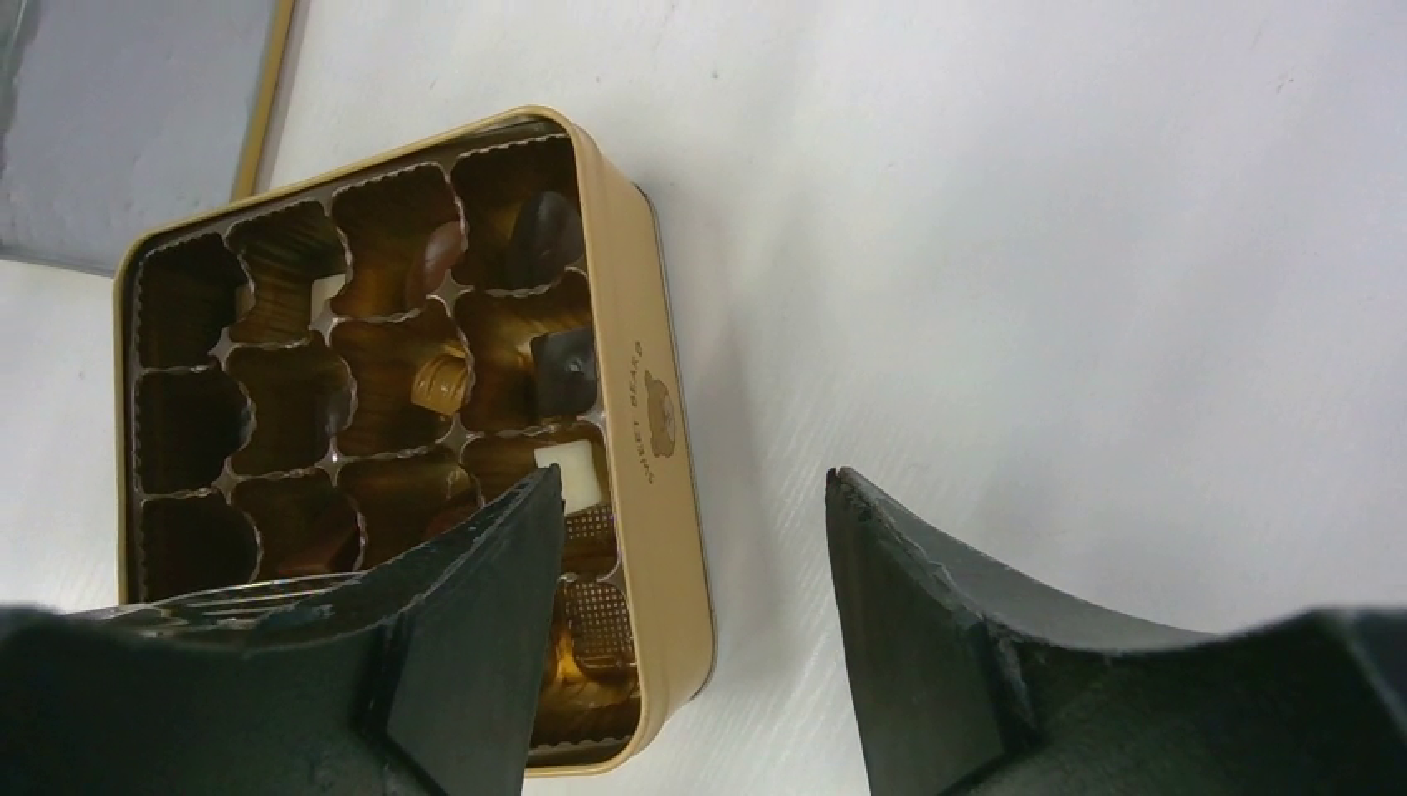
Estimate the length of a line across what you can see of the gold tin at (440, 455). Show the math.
True size ≈ 18.8 cm
Opposite edges: (120, 499), (684, 423)
Size in pixels = √((684 - 120)² + (499 - 423)²) = 569 px
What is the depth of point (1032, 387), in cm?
20.8
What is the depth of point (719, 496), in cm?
23.3
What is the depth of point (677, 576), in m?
0.209
